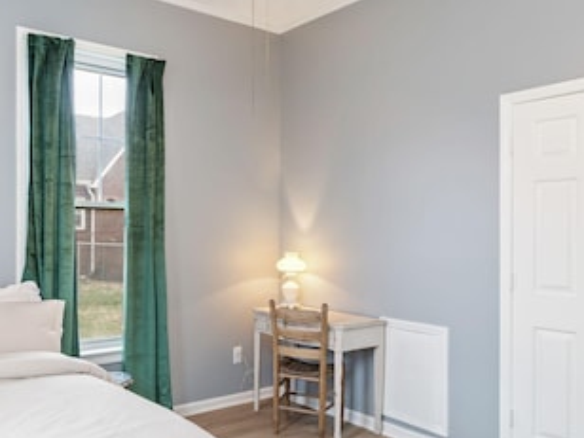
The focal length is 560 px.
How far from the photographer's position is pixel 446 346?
11.3 ft

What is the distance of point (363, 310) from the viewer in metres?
3.92

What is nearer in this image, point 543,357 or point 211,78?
point 543,357

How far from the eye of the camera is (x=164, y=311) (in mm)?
3635

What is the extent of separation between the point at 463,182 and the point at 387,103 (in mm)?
773

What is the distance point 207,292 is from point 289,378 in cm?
84

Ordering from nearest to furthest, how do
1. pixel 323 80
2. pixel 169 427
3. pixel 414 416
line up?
pixel 169 427 < pixel 414 416 < pixel 323 80

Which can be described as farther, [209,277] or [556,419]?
[209,277]

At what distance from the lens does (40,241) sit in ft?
10.4

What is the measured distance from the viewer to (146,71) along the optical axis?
3685 millimetres

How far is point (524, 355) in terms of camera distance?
3.13 metres

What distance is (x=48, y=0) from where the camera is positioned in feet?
10.9

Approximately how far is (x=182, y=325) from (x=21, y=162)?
153cm

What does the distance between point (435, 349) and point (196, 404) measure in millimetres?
1677

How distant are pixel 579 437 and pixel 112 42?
346 cm

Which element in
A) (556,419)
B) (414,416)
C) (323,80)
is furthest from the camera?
(323,80)

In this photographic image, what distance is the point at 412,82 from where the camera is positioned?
3677 mm

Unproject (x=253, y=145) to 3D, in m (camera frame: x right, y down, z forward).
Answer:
(-0.32, -0.56, 4.35)

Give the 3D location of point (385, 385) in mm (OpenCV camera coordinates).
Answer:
(593, 1095, 3745)

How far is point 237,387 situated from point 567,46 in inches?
118

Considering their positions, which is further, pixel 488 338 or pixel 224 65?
pixel 224 65

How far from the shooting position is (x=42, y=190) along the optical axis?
3164 mm

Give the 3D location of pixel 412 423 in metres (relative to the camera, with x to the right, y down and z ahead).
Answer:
(0.73, 1.28, 3.59)
